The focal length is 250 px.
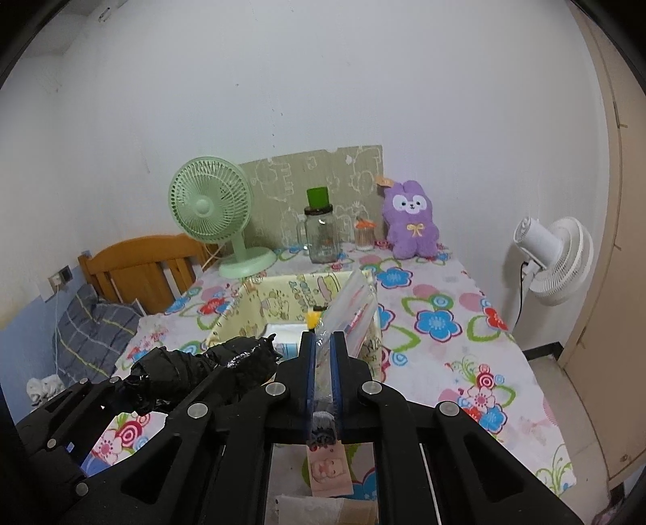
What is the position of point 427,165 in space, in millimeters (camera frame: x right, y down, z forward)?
(304, -318, 613)

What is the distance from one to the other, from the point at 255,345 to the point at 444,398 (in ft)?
0.797

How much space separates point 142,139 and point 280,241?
0.662 m

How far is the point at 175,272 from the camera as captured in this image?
838 millimetres

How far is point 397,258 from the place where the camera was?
600mm

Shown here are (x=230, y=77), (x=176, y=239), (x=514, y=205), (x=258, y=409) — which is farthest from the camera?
(x=176, y=239)

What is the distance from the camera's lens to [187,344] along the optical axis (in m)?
0.407

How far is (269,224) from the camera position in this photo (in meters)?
0.751

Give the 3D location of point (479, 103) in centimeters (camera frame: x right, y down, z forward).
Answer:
(47.0, -51.6, 48.9)

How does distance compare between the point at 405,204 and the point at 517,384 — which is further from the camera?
the point at 405,204

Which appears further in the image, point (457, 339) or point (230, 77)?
point (230, 77)

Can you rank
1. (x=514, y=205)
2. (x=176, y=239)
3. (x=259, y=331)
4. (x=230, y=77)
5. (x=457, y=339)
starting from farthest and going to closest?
(x=176, y=239) > (x=514, y=205) > (x=230, y=77) > (x=259, y=331) > (x=457, y=339)

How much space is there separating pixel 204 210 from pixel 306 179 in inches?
12.25

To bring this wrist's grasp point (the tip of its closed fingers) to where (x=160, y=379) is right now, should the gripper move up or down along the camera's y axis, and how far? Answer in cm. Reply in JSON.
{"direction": "down", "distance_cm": 1.9}

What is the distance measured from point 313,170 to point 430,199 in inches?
13.85

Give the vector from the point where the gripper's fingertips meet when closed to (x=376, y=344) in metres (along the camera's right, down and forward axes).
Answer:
(0.052, 0.028, 0.101)

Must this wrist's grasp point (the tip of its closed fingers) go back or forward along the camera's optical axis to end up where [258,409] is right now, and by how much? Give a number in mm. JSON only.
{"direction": "back", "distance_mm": 63}

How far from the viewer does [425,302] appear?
42.9cm

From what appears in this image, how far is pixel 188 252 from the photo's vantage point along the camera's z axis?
782mm

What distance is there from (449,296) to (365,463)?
34.2 cm

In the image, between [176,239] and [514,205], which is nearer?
[514,205]

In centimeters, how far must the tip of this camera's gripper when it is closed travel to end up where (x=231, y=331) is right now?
21.9

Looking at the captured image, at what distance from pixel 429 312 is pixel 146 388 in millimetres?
413

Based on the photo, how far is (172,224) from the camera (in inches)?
30.32

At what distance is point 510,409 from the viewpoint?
0.668ft

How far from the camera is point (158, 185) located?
0.703 meters

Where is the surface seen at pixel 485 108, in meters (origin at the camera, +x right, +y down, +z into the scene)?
(0.490, -0.505, 0.492)
